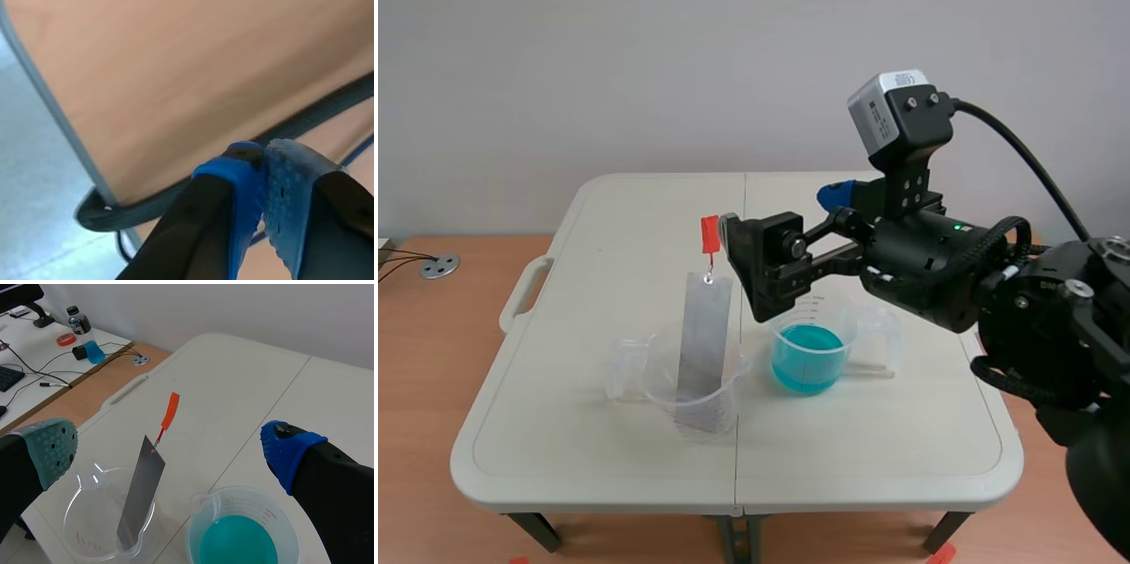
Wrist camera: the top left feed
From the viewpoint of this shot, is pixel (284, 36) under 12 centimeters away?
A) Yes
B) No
B)
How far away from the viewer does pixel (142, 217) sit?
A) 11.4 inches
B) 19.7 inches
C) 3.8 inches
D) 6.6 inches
A)
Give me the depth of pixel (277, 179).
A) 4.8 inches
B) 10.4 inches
A)
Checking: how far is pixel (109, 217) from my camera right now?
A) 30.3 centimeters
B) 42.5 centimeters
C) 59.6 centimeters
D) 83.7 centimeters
A)
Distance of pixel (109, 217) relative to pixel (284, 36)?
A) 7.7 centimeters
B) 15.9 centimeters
B)
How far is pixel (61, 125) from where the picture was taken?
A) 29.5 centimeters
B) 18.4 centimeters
A)
